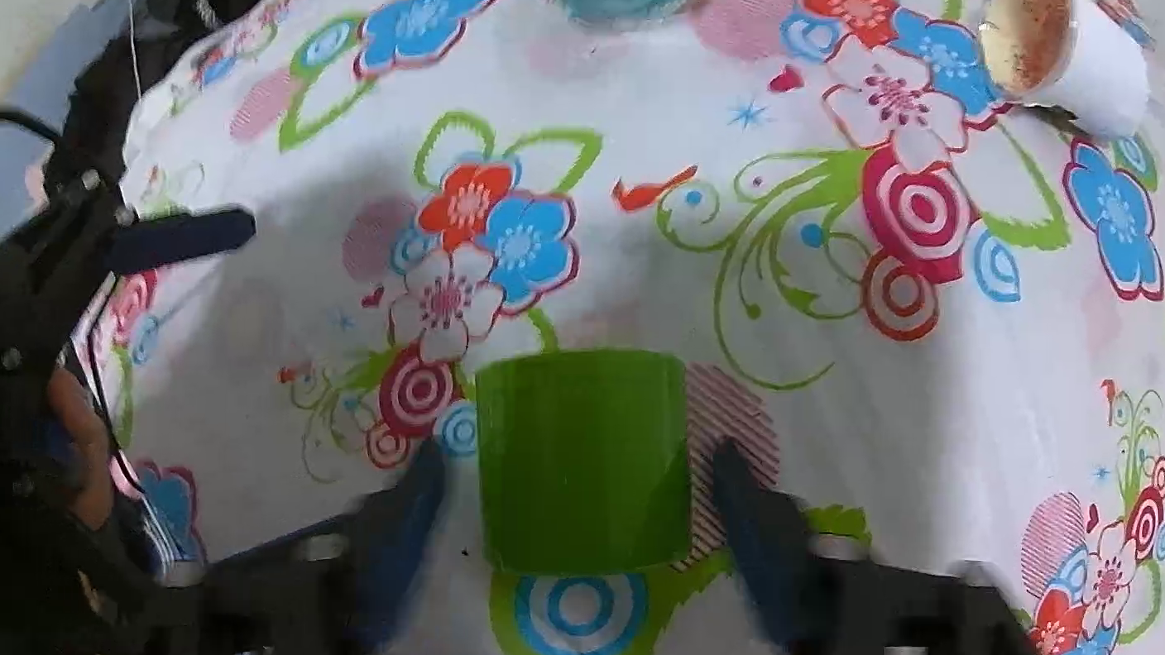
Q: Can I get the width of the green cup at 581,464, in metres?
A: 0.044 metres
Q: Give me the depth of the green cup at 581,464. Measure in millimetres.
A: 96 millimetres
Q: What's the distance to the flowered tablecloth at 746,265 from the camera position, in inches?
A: 6.1 inches
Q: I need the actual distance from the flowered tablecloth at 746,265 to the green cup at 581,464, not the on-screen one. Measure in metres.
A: 0.091 metres
